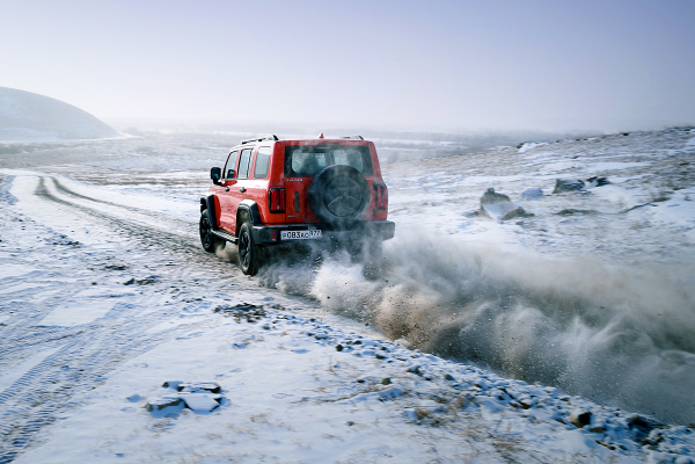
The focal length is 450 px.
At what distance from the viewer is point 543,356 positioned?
4.09 metres

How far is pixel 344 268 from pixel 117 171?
47.6m

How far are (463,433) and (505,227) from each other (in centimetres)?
748

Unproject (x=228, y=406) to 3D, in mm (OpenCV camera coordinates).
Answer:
(-751, 1103, 2822)

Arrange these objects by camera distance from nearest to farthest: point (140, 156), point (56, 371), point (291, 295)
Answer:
point (56, 371) → point (291, 295) → point (140, 156)

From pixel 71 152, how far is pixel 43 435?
300 ft

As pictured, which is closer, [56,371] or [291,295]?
[56,371]

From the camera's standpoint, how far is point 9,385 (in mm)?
3090

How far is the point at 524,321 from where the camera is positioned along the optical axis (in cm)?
480

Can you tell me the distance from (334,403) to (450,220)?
8386mm

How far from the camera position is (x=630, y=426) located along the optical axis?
2703 mm

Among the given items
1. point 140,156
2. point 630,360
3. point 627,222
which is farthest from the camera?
point 140,156

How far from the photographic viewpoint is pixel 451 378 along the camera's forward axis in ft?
10.9

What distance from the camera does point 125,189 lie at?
24812mm

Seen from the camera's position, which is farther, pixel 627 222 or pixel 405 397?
pixel 627 222

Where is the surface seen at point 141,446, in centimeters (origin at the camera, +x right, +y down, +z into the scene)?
(-110, 114, 238)

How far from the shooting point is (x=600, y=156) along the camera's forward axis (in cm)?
1772

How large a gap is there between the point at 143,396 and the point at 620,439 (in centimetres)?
294

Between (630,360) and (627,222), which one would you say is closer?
(630,360)

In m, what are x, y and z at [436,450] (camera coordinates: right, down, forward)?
(0.47, 1.17, 2.39)

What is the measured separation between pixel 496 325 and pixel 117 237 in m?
8.28

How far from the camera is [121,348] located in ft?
12.4

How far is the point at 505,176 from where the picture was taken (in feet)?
56.8
